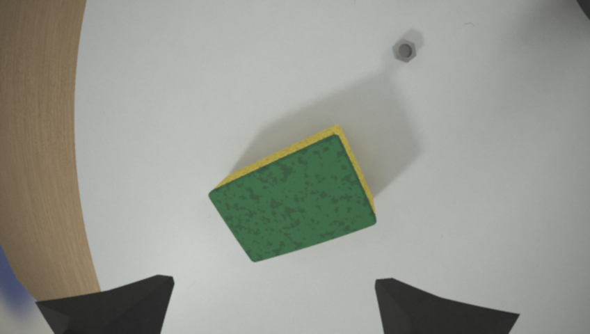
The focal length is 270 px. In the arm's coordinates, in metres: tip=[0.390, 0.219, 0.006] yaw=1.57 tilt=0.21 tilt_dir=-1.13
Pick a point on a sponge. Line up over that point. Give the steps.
Sponge: at (296, 197)
Where the gripper would land: (300, 206)
Error right in the image ≈ -0.002 m
Error up in the image ≈ 0.005 m
Image right, in the arm's axes = (cos(yaw), sin(yaw)) = (cos(1.57), sin(1.57)) = (0.001, 1.000)
Image up, in the arm's axes = (-sin(yaw), cos(yaw)) = (-1.000, 0.001)
Move = error right × image right + error up × image up = -0.002 × (0.001, 1.000) + 0.005 × (-1.000, 0.001) = (-0.005, -0.002) m
Goal = tip + move = (0.390, 0.219) + (-0.005, -0.002) = (0.385, 0.217) m
Length of the move = √((-0.005)² + (-0.002)²) = 0.005 m
Lined up before the move (within 0.02 m)? 0.005 < 0.02, so yes
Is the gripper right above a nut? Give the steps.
Nut: at (410, 48)
Where the gripper would land: (300, 206)
Error right in the image ≈ 0.061 m
Error up in the image ≈ 0.093 m
Image right, in the arm's axes = (cos(yaw), sin(yaw)) = (cos(1.57), sin(1.57)) = (0.001, 1.000)
Image up, in the arm's axes = (-sin(yaw), cos(yaw)) = (-1.000, 0.001)
Move = error right × image right + error up × image up = 0.061 × (0.001, 1.000) + 0.093 × (-1.000, 0.001) = (-0.093, 0.061) m
Goal = tip + move = (0.390, 0.219) + (-0.093, 0.061) = (0.297, 0.280) m
Length of the move = √((-0.093)² + 0.061²) = 0.111 m
Lined up (within 0.02 m)? 0.111 ≥ 0.02, so no
